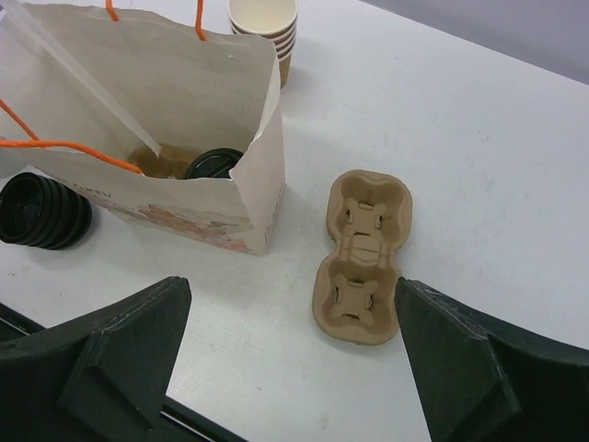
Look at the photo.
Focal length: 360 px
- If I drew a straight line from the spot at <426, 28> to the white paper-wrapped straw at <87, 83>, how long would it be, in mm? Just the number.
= 548
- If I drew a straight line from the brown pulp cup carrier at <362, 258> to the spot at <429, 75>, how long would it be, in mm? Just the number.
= 354
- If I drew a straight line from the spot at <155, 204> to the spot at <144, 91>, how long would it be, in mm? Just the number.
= 149
